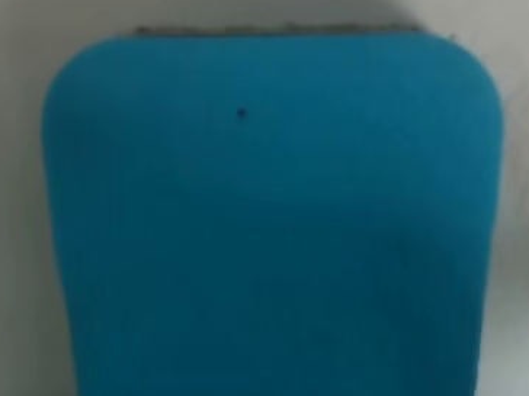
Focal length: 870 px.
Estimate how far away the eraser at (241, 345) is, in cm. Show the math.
True size ≈ 5.3 cm
Endpoints: (71, 345), (478, 345)
Apparent size = 478 - 71 = 407 px
Distance from the camera = focal length · true size / apparent size = 870 · 5.3 / 407 = 11.3 cm
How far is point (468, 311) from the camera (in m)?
0.11
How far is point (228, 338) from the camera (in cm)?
11.4
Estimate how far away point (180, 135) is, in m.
0.11
